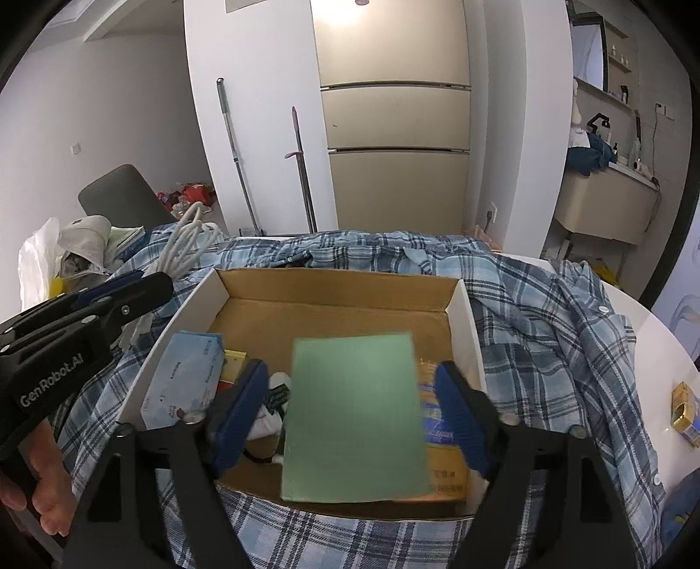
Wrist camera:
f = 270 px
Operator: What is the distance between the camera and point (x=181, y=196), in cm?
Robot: approx. 217.9 cm
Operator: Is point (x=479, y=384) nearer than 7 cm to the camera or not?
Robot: no
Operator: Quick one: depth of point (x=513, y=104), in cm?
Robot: approx. 77.3 cm
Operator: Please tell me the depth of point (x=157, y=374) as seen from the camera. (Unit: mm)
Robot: approx. 143 mm
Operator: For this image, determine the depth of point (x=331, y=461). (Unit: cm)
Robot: approx. 8.9 cm
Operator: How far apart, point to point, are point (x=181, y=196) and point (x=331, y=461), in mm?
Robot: approx. 2856 mm
